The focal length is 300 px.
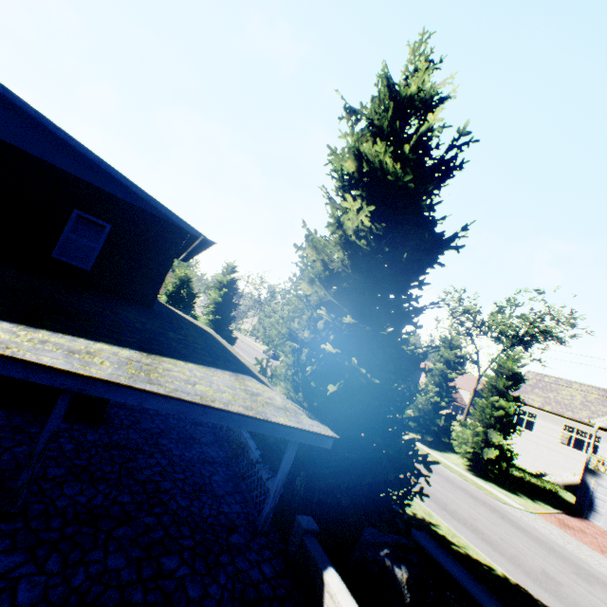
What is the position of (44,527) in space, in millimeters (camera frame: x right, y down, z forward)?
(-4761, 4117, 5570)

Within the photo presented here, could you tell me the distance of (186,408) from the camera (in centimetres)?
620

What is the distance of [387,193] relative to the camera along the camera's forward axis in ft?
28.5

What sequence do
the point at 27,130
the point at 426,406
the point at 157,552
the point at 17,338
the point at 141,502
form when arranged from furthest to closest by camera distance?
the point at 426,406 → the point at 27,130 → the point at 141,502 → the point at 157,552 → the point at 17,338

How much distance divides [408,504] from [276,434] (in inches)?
202

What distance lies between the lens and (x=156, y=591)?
5223 millimetres

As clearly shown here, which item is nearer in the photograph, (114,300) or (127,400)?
(127,400)

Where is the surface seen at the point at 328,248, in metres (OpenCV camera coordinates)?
(0.86, -1.90, 10.37)

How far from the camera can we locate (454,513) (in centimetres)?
1439

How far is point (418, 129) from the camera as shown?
987cm

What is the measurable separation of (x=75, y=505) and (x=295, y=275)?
8.35 meters

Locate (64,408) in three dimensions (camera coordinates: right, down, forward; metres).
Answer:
(-4.56, 1.99, 5.77)

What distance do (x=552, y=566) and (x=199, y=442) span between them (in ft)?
51.0

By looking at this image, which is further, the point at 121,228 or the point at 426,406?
the point at 426,406

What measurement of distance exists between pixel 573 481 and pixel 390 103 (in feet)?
117

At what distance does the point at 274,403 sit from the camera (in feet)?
25.8

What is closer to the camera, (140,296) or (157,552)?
(157,552)

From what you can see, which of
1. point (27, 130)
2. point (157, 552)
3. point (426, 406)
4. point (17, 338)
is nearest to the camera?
point (17, 338)

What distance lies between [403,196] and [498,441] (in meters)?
24.1

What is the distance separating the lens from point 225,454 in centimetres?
1116

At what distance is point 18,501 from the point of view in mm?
5562

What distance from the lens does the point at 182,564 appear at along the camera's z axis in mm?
5938

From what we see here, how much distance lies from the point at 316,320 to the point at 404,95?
741 centimetres
